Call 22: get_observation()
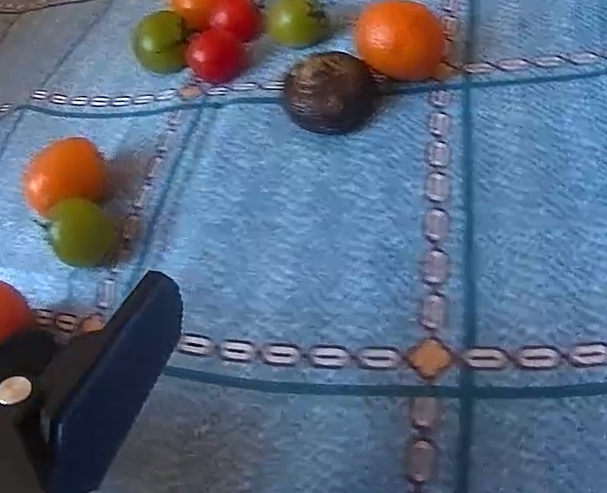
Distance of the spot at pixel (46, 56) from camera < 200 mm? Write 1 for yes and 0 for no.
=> 0
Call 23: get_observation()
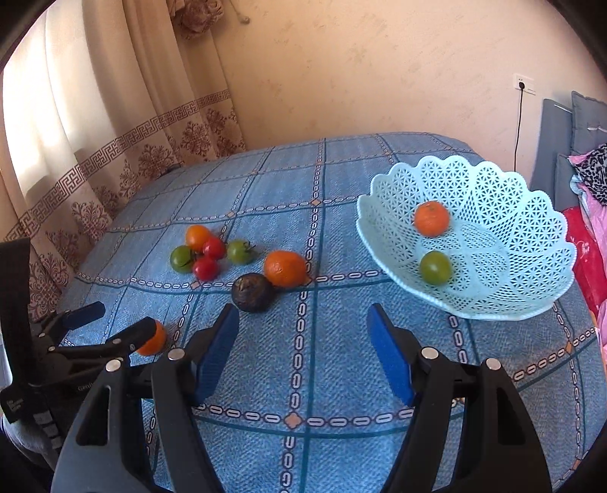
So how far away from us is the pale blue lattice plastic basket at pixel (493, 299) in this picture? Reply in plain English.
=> The pale blue lattice plastic basket at pixel (493, 299) appears at a camera distance of 142 mm.
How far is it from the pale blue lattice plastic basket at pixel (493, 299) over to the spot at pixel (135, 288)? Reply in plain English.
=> distance from the pale blue lattice plastic basket at pixel (493, 299) to the spot at pixel (135, 288) is roughly 399 mm
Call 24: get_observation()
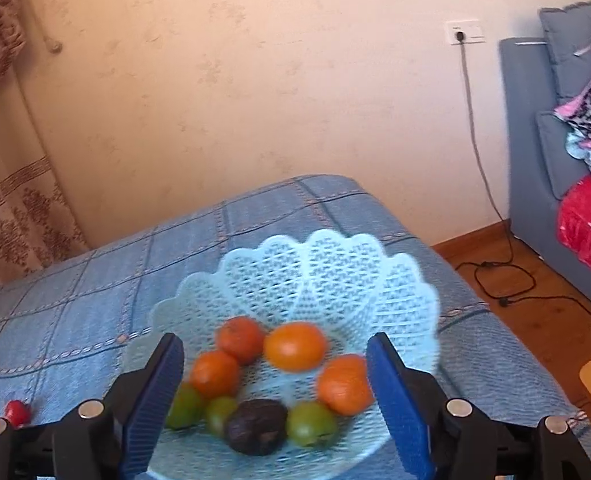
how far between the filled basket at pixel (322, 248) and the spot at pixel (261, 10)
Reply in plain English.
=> The spot at pixel (261, 10) lies at a distance from the filled basket at pixel (322, 248) of about 969 mm.
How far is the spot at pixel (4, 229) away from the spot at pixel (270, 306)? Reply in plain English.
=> In the real scene, the spot at pixel (4, 229) and the spot at pixel (270, 306) are separated by 814 mm, point to point.
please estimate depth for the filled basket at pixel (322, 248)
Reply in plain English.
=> From the lens, the filled basket at pixel (322, 248) is about 288 mm away.
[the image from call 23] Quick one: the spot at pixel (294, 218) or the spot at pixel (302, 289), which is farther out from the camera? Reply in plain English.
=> Of the pair the spot at pixel (302, 289) and the spot at pixel (294, 218), the one farther out is the spot at pixel (294, 218).
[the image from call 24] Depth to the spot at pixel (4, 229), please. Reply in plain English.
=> The camera is separated from the spot at pixel (4, 229) by 671 mm.
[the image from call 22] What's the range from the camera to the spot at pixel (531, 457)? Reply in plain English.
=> The camera is separated from the spot at pixel (531, 457) by 130 mm.
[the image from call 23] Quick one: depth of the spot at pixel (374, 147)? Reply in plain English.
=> The spot at pixel (374, 147) appears at a camera distance of 409 mm.
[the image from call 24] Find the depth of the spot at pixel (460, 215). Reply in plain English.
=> The image puts the spot at pixel (460, 215) at a depth of 1374 mm.
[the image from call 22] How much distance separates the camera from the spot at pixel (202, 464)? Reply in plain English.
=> The range from the camera to the spot at pixel (202, 464) is 158 mm.
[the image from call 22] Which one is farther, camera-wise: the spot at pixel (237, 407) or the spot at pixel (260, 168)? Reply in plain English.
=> Comparing the spot at pixel (237, 407) with the spot at pixel (260, 168), the object at greater depth is the spot at pixel (260, 168).
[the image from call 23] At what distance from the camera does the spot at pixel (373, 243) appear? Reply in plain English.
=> The spot at pixel (373, 243) sits 180 mm from the camera.
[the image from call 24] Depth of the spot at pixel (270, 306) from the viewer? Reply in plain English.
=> The camera is separated from the spot at pixel (270, 306) by 297 mm.
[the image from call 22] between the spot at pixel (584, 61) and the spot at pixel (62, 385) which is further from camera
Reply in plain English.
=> Of the spot at pixel (584, 61) and the spot at pixel (62, 385), the one sitting further away is the spot at pixel (584, 61).
